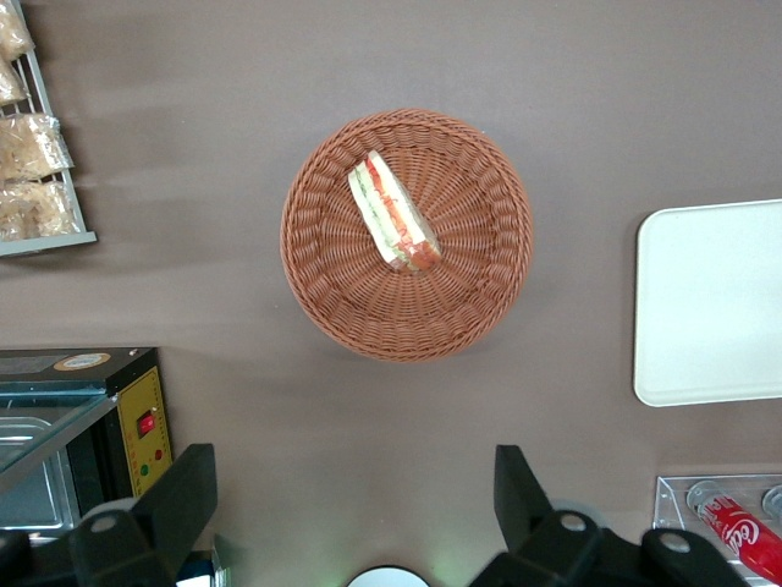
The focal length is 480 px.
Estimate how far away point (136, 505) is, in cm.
11.4
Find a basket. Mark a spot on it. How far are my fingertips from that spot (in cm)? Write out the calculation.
Where the fingertips would meet: at (359, 451), depth ~ 16.3 cm
Basket: at (318, 268), depth ~ 59.7 cm
Ahead = object depth - fingertip depth = 59.7 - 16.3 = 43.4 cm
Right of the fingertips ~ -8.4 cm
Down from the fingertips ~ -9.2 cm
Total distance = sqrt(ahead**2 + right**2 + down**2) = sqrt(43.4**2 + (-8.4)**2 + (-9.2)**2) = 45.2 cm
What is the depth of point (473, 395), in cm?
65.4
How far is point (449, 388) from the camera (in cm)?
65.2
